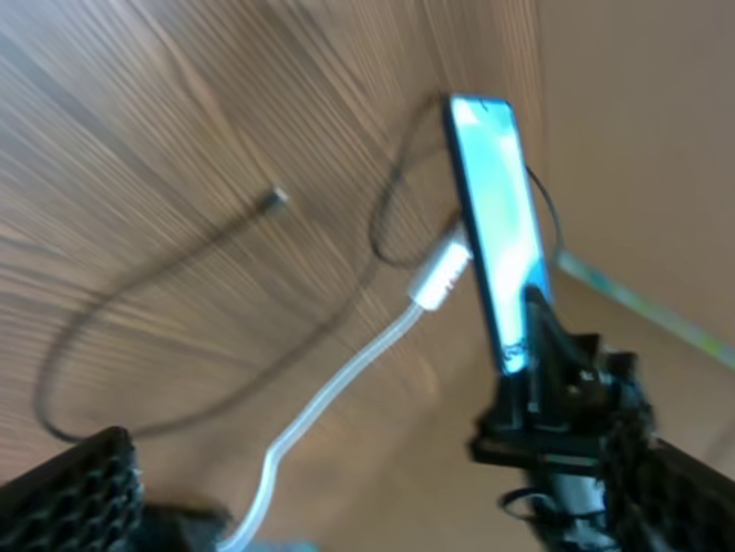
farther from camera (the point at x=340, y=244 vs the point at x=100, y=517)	the point at x=340, y=244
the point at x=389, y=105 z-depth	0.507 m
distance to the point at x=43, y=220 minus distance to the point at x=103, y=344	-0.085 m
